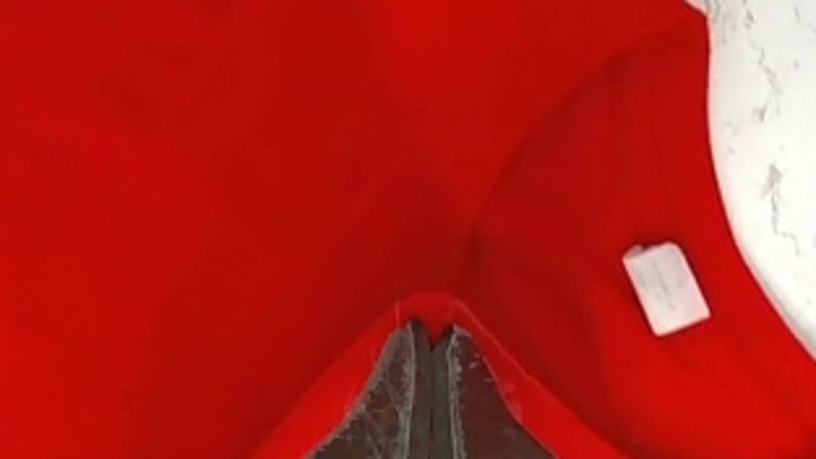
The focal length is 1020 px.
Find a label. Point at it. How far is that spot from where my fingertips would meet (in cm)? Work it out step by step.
Where the fingertips would meet: pixel (432, 359), depth ~ 14.9 cm
Label: pixel (666, 288), depth ~ 30.9 cm
Ahead = object depth - fingertip depth = 30.9 - 14.9 = 16.0 cm
Right of the fingertips ~ 6.9 cm
Down from the fingertips ~ 0.1 cm
Total distance = sqrt(ahead**2 + right**2 + down**2) = sqrt(16.0**2 + 6.9**2 + 0.1**2) = 17.4 cm
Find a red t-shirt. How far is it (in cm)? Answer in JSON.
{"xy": [9, 110], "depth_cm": 30.0}
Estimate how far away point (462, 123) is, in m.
0.303
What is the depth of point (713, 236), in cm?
31.2
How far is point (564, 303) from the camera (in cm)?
31.2
